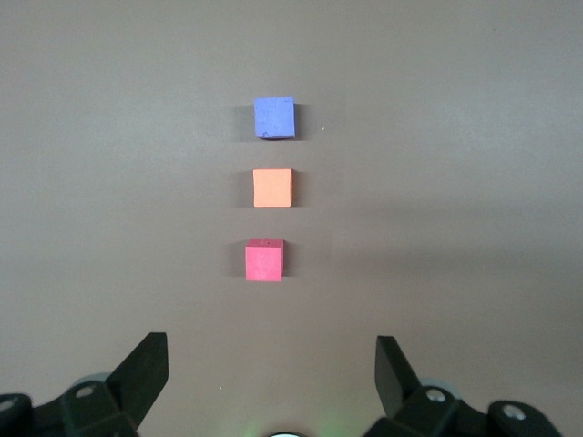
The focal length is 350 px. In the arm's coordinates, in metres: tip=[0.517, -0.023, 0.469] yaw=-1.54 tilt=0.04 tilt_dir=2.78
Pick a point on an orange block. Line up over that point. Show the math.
Orange block: at (271, 182)
Spot straight below the gripper: (293, 223)
Gap right in the picture ≈ -0.031 m
Gap up in the picture ≈ 0.075 m
Picture right, in the arm's axes = (cos(yaw), sin(yaw)) = (cos(-1.54), sin(-1.54)) = (0.031, -1.000)
Picture up, in the arm's axes = (-sin(yaw), cos(yaw)) = (1.000, 0.031)
Move = gap right × picture right + gap up × picture up = -0.031 × (0.031, -1.000) + 0.075 × (1.000, 0.031) = (0.074, 0.033) m
New position = tip + move = (0.517, -0.023) + (0.074, 0.033) = (0.591, 0.010) m
Length of the move = √(0.074² + 0.033²) = 0.081 m
Already lined up (within 0.02 m)? 0.081 ≥ 0.02, so no
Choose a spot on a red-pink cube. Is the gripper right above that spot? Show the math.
Red-pink cube: at (264, 252)
Spot straight below the gripper: (293, 223)
Gap right in the picture ≈ -0.047 m
Gap up in the picture ≈ -0.041 m
Picture right, in the arm's axes = (cos(yaw), sin(yaw)) = (cos(-1.54), sin(-1.54)) = (0.031, -1.000)
Picture up, in the arm's axes = (-sin(yaw), cos(yaw)) = (1.000, 0.031)
Move = gap right × picture right + gap up × picture up = -0.047 × (0.031, -1.000) + (-0.041) × (1.000, 0.031) = (-0.042, 0.046) m
New position = tip + move = (0.517, -0.023) + (-0.042, 0.046) = (0.475, 0.023) m
Length of the move = √((-0.042)² + 0.046²) = 0.062 m
Lined up (within 0.02 m)? 0.062 ≥ 0.02, so no
